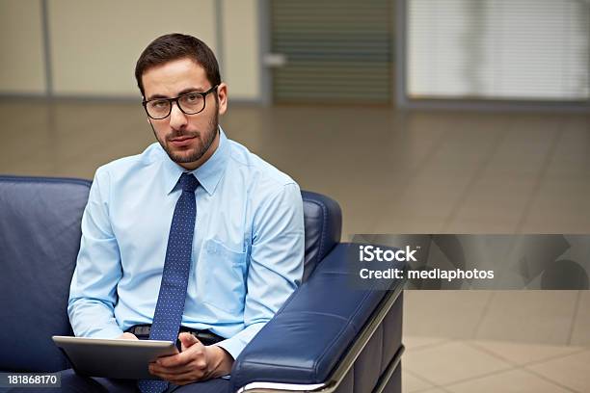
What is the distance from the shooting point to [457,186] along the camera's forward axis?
417 inches

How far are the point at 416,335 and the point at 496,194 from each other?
3501 millimetres

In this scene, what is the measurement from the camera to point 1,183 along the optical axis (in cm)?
507

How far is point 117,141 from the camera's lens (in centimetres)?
1291

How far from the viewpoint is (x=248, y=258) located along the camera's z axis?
4592 mm

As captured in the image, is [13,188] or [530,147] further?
[530,147]

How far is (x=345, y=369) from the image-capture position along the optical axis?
4.06m

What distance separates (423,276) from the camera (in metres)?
4.81

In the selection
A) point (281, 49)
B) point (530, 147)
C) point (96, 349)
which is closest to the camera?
point (96, 349)

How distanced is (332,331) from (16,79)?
39.1ft

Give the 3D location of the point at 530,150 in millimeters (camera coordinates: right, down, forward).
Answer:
(1528, -297, 12064)

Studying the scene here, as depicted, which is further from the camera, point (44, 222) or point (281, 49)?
point (281, 49)

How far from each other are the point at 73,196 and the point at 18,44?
10.8 meters

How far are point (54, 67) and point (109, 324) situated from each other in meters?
11.2

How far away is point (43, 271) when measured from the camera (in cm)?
493

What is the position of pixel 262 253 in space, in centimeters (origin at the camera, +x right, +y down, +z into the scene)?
(-8, 14, 451)

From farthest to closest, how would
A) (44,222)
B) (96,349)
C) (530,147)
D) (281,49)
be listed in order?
1. (281,49)
2. (530,147)
3. (44,222)
4. (96,349)

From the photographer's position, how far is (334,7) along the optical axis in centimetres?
1481

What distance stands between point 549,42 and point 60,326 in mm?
9774

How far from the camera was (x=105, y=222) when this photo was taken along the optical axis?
4689 mm

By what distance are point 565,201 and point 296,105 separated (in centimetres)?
553

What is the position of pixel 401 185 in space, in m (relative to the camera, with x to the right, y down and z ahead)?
(0.61, -0.06, 10.72)

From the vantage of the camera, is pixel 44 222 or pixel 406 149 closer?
pixel 44 222
